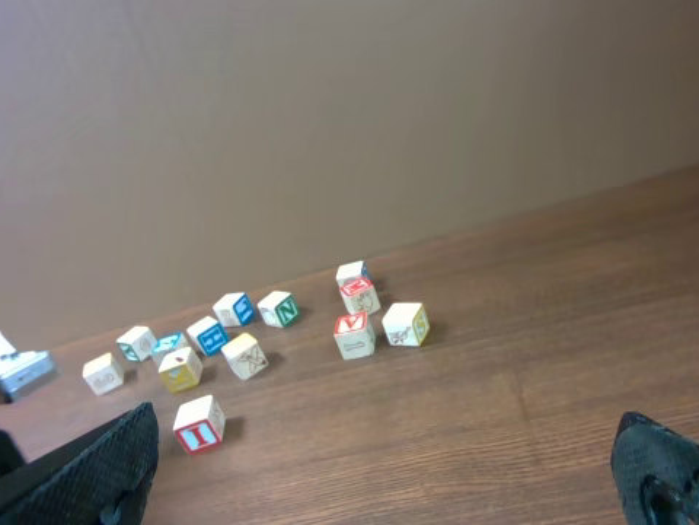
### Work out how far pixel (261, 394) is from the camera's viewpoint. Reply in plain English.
From the viewpoint of this photo, pixel (261, 394) is 17.6 inches away.

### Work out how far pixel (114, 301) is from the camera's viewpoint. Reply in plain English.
From the viewpoint of this photo, pixel (114, 301) is 27.4 inches away.

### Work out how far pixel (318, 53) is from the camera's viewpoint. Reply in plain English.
From the viewpoint of this photo, pixel (318, 53) is 21.1 inches away.

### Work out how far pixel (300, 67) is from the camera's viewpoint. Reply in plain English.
From the viewpoint of this photo, pixel (300, 67) is 21.4 inches away.

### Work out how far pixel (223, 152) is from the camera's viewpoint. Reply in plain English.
From the viewpoint of this photo, pixel (223, 152) is 23.3 inches away.

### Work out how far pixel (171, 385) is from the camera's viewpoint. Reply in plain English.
From the viewpoint of this photo, pixel (171, 385) is 19.6 inches away.

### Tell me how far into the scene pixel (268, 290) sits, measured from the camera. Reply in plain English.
In this image, the depth of pixel (268, 290) is roughly 25.7 inches.

